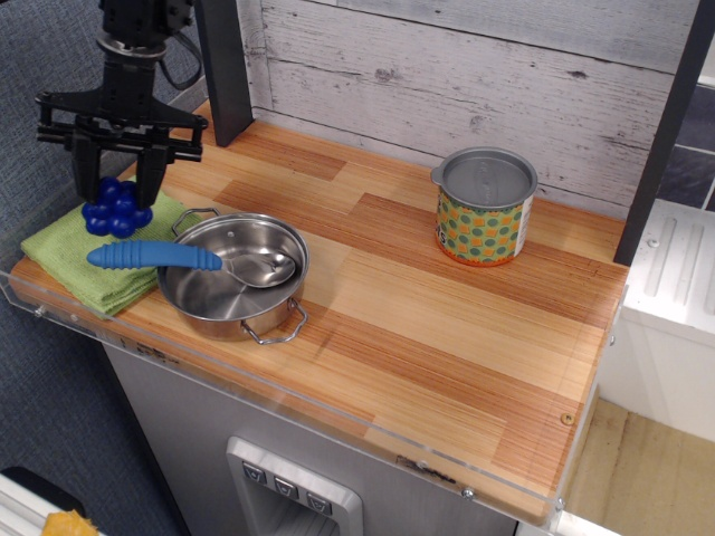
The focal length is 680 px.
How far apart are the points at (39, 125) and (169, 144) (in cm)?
7.7
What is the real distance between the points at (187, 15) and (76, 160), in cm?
11.3
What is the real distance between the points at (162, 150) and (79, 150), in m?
0.049
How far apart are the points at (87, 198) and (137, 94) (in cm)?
8.1
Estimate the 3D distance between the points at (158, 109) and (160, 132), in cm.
1.4
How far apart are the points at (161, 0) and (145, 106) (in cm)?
6.4
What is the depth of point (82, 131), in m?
0.419
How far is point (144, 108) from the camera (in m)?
0.418
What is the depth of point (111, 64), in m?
0.396
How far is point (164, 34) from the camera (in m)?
0.398
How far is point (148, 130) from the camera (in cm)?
45.1
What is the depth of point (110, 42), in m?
0.389
